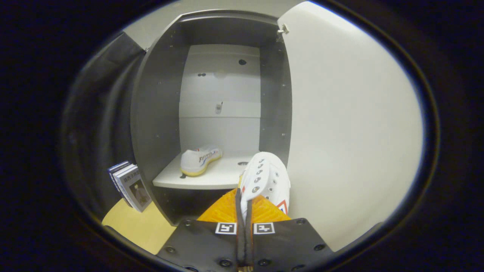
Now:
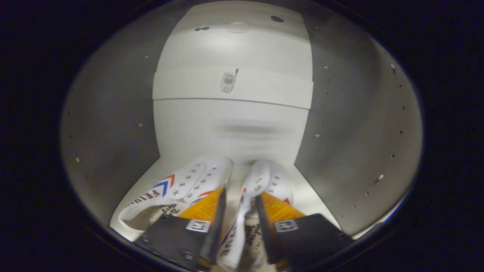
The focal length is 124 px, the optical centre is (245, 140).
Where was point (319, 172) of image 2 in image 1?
[268, 146]
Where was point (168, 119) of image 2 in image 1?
[188, 128]
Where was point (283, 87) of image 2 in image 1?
[245, 108]
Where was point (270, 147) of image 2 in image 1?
[243, 140]
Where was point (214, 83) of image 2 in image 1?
[211, 109]
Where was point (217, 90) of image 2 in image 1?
[213, 113]
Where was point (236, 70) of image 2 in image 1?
[222, 102]
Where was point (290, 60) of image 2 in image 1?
[247, 93]
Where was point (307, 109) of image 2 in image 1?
[259, 118]
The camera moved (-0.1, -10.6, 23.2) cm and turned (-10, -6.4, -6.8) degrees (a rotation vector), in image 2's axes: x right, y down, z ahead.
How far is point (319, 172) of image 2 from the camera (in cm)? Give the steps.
Match in image 1: (268, 146)
Lens distortion: too large to triangulate
Estimated depth ≈ 18.9 cm
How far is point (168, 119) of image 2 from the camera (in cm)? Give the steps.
Match in image 1: (188, 128)
Lens distortion: too large to triangulate
Estimated depth ≈ 21.7 cm
